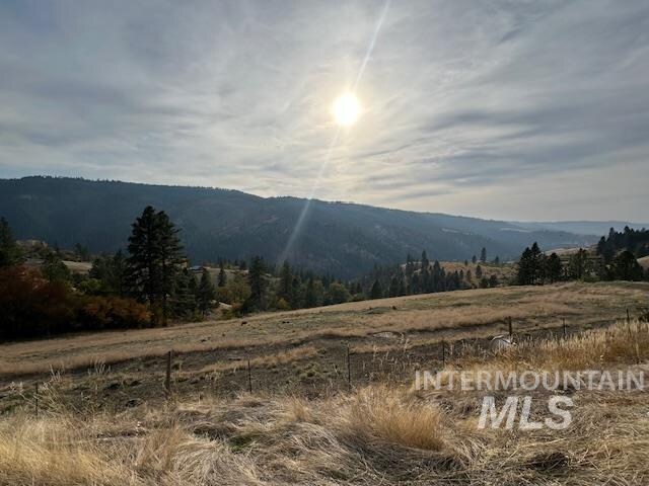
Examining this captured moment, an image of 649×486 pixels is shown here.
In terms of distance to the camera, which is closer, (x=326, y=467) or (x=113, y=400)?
(x=326, y=467)

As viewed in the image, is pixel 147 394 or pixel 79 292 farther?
pixel 79 292

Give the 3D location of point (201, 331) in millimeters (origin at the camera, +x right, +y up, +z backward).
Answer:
(-10551, -7599, -34406)

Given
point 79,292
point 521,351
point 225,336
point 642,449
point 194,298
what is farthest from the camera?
point 194,298

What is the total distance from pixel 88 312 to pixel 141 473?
49.1 m

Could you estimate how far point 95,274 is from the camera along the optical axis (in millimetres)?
76125

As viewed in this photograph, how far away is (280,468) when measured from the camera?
3.26 metres

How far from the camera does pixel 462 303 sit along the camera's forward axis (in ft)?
144

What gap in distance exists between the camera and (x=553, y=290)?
5238 cm

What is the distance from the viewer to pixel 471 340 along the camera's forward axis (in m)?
19.7

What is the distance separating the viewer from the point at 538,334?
19.4 meters

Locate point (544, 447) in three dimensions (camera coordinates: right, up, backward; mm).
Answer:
(1804, -1679, -3301)

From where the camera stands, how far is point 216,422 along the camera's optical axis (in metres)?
4.54

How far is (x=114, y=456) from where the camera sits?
346 cm

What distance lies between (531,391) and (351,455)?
2.91 m

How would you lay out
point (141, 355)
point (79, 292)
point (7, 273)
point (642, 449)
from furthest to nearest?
point (79, 292) → point (7, 273) → point (141, 355) → point (642, 449)

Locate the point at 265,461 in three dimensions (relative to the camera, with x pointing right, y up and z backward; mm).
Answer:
(-501, -1846, -3395)

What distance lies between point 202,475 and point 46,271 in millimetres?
68193

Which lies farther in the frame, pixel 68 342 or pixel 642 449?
pixel 68 342

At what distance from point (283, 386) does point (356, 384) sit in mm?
2961

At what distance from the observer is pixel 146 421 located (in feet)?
15.9

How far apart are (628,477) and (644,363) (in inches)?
176

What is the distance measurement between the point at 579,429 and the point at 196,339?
26.9 meters
